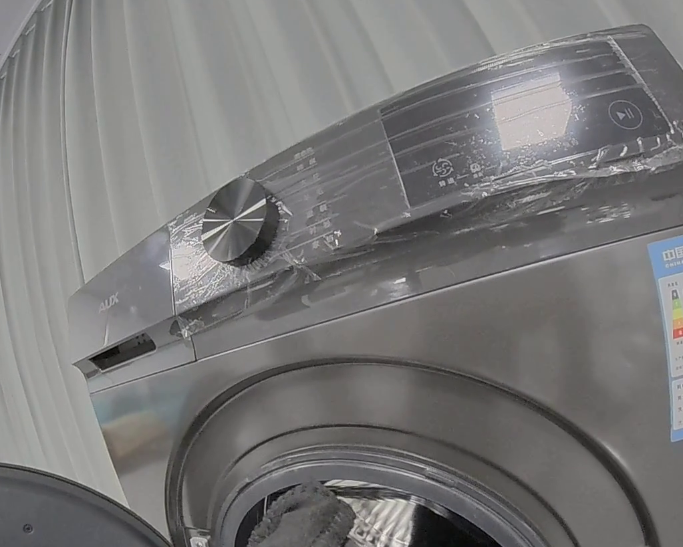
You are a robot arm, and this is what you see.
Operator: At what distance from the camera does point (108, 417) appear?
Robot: 316 millimetres.
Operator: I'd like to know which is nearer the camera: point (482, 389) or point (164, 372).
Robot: Point (482, 389).
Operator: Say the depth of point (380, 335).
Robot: 202 millimetres.
